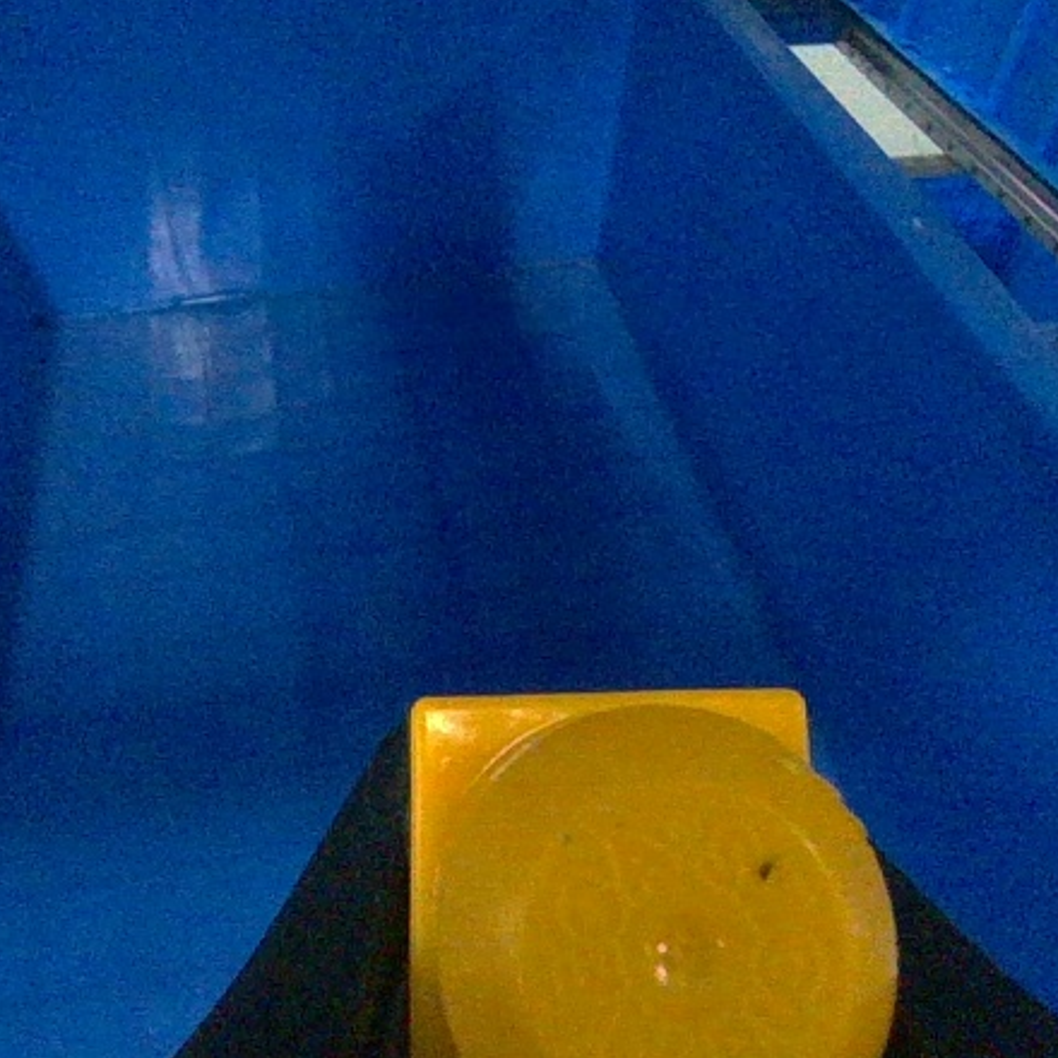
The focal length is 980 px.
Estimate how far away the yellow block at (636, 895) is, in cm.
6.8
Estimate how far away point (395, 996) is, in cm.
6.8
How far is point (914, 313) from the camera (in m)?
0.269
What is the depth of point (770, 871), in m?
0.064
